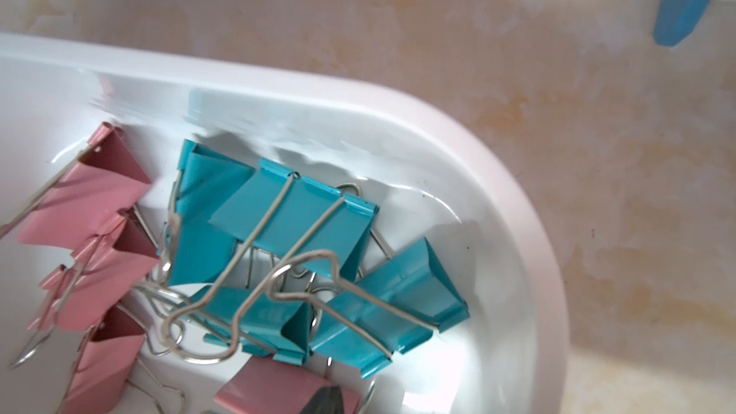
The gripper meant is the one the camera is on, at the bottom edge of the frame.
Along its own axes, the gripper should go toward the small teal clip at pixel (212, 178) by 3.4 inches to the left and 1.9 inches up.
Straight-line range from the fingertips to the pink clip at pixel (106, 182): 6.5 inches.
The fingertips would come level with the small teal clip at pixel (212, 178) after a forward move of 2.5 inches.
